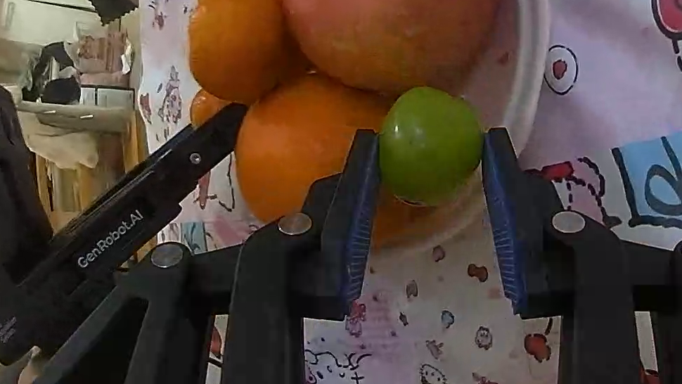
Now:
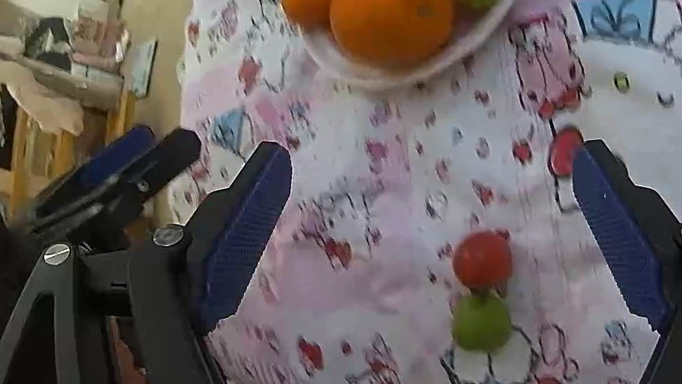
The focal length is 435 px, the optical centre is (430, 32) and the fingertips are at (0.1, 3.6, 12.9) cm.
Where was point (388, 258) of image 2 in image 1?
out of view
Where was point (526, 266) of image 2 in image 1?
out of view
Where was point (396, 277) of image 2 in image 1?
out of view
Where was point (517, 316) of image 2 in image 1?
out of view
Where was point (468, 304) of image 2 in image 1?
out of view
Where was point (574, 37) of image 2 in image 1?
[616, 218]
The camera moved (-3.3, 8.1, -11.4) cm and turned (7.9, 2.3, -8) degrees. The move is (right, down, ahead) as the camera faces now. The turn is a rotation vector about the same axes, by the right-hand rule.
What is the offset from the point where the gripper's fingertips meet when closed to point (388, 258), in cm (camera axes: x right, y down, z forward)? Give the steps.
Match in image 1: out of view, so can't triangulate
Depth ~ 24.3 cm
Right of the camera ~ -2.6 cm
Down from the camera ~ 14.0 cm
From the fingertips = (right, down, depth) - fingertips = (-2.6, 14.0, 24.3) - (0.1, 3.6, 12.9) = (-2.7, 10.4, 11.4) cm
Would closing now pinch that exact spot? no
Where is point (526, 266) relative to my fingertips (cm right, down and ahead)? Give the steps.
Match in image 1: out of view, so can't triangulate
Depth ~ 20.4 cm
Right of the camera ~ 5.1 cm
Down from the camera ~ 12.5 cm
From the fingertips = (right, down, depth) - fingertips = (5.1, 12.5, 20.4) - (0.1, 3.6, 12.9) = (5.0, 8.9, 7.5) cm
Would closing now pinch that exact spot? no
